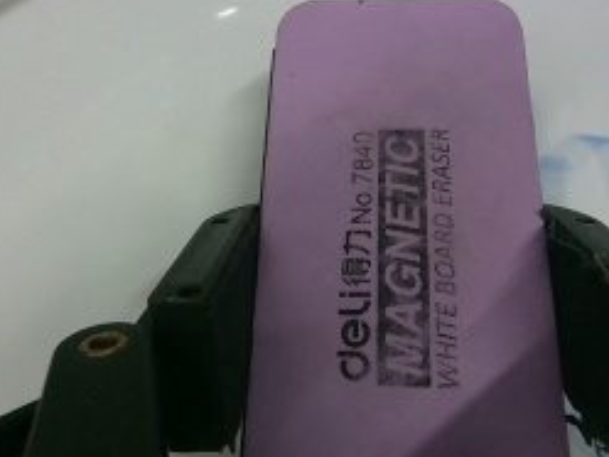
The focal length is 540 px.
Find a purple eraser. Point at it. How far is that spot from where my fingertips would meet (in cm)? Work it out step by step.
Where the fingertips would meet: pixel (391, 264), depth ≈ 11.4 cm
Purple eraser: pixel (406, 431), depth ≈ 7.6 cm
Forward = object depth - fingertip depth = 7.6 - 11.4 = -3.8 cm
Right of the fingertips ≈ -0.1 cm
Down from the fingertips ≈ 2.1 cm
Total distance = √(forward² + right² + down²) = √((-3.8)² + (-0.1)² + 2.1²) = 4.3 cm
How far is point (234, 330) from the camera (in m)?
0.076
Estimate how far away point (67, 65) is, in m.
0.145
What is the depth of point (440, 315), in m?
0.081
